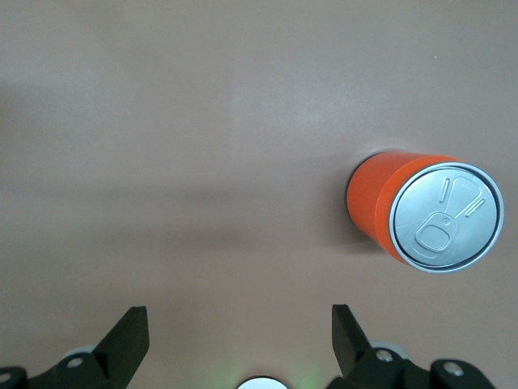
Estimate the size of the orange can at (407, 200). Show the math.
Real size: about 24.9 cm
Edge pixels: (353, 174), (494, 241)
Apparent size = sqrt((494 - 353)^2 + (241 - 174)^2) = 156 px
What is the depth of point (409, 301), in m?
0.685
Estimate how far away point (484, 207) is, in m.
0.440
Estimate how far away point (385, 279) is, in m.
0.676
